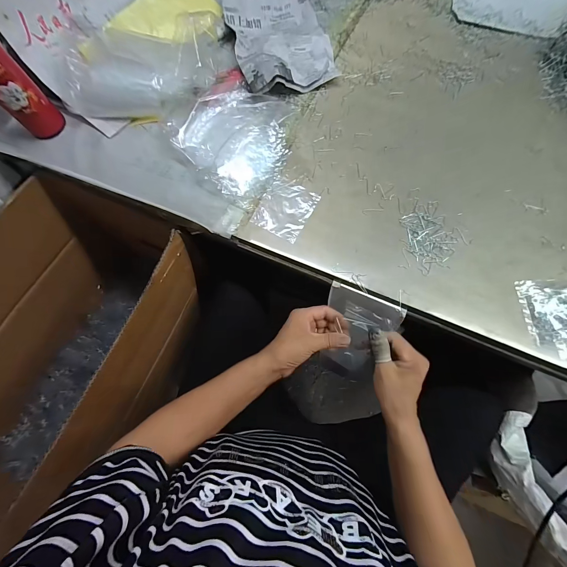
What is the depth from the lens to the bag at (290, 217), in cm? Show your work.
Edge pixels: (299, 184), (270, 233)
True size parallel to the image plane ~ 9.3 cm
Size in pixels = sqrt((299 - 270)**2 + (233 - 184)**2) = 57 px
Focal length ~ 280 px
Distance from the camera = focal length * true size / size in pixels = 280 * 9.3 / 57 = 45.7 cm
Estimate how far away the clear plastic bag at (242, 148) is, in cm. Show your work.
Edge pixels: (288, 98), (225, 196)
True size parallel to the image plane ~ 21.0 cm
Size in pixels = sqrt((288 - 225)**2 + (196 - 98)**2) = 117 px
Distance from the camera = focal length * true size / size in pixels = 280 * 21.0 / 117 = 50.3 cm
